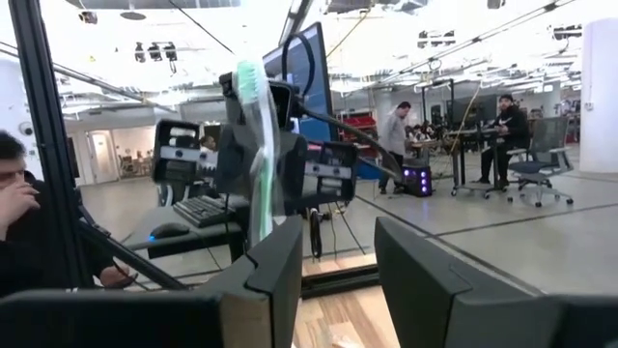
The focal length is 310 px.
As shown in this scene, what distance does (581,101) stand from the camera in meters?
4.950

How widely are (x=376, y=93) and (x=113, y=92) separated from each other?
415.3 cm

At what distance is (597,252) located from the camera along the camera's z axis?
258.1 cm

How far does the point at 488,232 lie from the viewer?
10.711 feet

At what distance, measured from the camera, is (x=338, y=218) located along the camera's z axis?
4.271 metres

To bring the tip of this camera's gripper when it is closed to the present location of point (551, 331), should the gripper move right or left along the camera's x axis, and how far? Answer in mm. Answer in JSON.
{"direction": "right", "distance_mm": 18}

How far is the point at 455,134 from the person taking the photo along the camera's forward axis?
4.708 m

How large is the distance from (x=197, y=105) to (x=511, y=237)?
15.052 ft

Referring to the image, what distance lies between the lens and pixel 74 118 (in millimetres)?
4676

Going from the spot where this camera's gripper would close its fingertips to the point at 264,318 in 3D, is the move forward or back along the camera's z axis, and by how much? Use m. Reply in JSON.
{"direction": "back", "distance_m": 0.054}

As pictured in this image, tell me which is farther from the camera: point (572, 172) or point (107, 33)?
point (572, 172)

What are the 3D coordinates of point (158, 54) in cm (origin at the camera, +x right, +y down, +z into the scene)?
(-229.1, -183.7, 475.8)

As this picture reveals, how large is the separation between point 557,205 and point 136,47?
6.145 meters

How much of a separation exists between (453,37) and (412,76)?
0.851 metres

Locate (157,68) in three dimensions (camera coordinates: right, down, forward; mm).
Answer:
(-2324, -1644, 4797)

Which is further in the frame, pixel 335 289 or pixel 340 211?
pixel 340 211

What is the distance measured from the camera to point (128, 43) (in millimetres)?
4599

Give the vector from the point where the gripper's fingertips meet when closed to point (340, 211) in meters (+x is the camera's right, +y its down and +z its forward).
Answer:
(0.448, 0.507, 4.472)

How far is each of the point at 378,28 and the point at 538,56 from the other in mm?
2609

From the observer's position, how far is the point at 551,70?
5.030 metres

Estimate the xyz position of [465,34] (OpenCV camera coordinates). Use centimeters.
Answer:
(250.2, -224.1, 495.9)

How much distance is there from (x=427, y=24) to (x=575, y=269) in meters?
4.123

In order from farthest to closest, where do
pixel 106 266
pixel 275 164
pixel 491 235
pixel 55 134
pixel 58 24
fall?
pixel 58 24 → pixel 491 235 → pixel 106 266 → pixel 55 134 → pixel 275 164

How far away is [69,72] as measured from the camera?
14.493 ft

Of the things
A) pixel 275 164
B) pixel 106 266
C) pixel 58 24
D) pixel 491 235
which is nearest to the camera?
pixel 275 164

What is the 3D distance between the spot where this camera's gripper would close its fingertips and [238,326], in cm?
7.0

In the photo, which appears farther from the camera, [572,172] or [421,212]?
[572,172]
